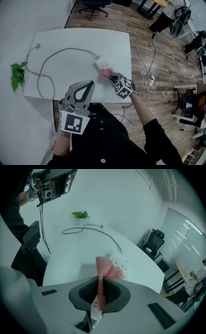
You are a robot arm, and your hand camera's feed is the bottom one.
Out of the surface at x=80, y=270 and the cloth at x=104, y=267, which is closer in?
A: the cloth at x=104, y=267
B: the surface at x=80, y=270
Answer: A
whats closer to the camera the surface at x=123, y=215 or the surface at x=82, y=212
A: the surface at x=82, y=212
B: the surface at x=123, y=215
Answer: A
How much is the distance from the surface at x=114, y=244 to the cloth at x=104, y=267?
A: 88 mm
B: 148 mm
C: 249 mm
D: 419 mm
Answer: C
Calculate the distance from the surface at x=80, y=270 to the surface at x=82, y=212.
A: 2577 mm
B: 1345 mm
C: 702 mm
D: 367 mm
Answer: C
